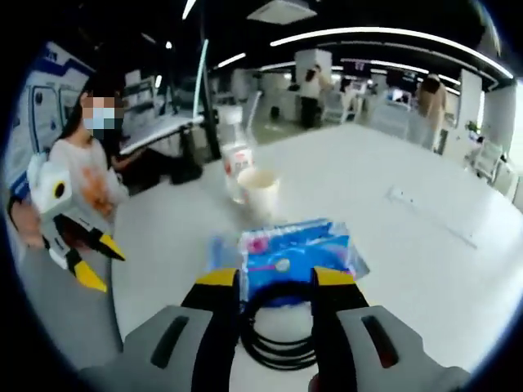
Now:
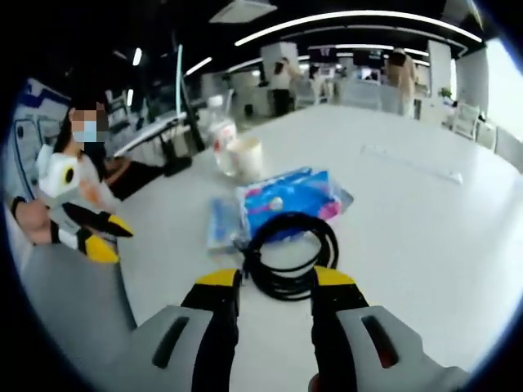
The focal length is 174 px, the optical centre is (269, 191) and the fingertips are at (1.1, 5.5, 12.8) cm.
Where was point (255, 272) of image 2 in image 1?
[246, 338]
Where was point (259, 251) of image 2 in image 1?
[254, 318]
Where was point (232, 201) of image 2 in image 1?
[235, 243]
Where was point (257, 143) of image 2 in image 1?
[272, 181]
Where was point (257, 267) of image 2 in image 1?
[250, 334]
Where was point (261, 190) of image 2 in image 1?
[269, 244]
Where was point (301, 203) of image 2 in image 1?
[310, 267]
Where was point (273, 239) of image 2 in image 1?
[271, 305]
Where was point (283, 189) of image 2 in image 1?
[294, 251]
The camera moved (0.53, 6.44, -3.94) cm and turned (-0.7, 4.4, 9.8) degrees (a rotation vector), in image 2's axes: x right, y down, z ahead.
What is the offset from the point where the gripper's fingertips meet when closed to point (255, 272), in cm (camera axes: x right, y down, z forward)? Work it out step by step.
Same point in image 1: (246, 338)
Lens distortion: too large to triangulate
Estimated depth ≈ 16.9 cm
Right of the camera ≈ -1.4 cm
Down from the camera ≈ 8.5 cm
From the fingertips = (right, down, depth) - fingertips = (-1.4, 8.5, 16.9) - (1.1, 5.5, 12.8) = (-2.5, 3.0, 4.1) cm
Between the fingers? no
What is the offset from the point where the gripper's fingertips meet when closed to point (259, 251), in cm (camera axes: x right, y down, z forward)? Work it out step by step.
Same point in image 1: (254, 318)
Lens distortion: too large to triangulate
Estimated depth ≈ 18.4 cm
Right of the camera ≈ -1.1 cm
Down from the camera ≈ 6.6 cm
From the fingertips = (right, down, depth) - fingertips = (-1.1, 6.6, 18.4) - (1.1, 5.5, 12.8) = (-2.2, 1.1, 5.6) cm
Between the fingers? no
